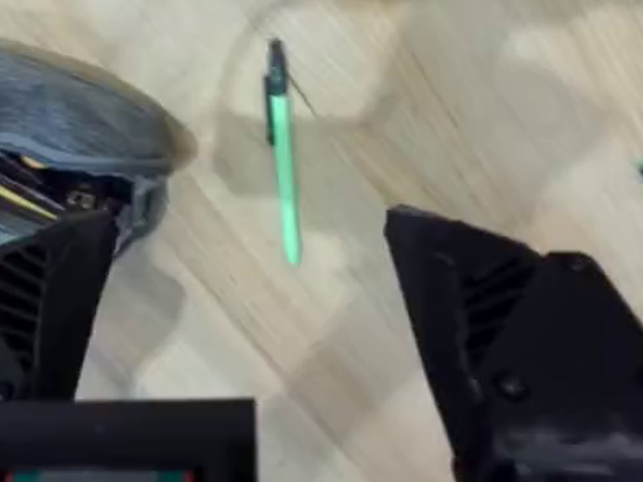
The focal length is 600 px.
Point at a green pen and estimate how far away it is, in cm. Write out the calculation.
Pixel: (277, 78)
Opposite edges: (272, 39), (289, 260)
Apparent size = sqrt((289 - 272)^2 + (260 - 39)^2) = 222 px
Actual size ≈ 14.1 cm
Distance from the camera = focal length * actual size / apparent size = 600 * 14.1 / 222 = 38.1 cm
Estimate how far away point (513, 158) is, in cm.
35.2
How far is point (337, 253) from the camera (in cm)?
38.9
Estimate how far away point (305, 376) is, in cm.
42.3
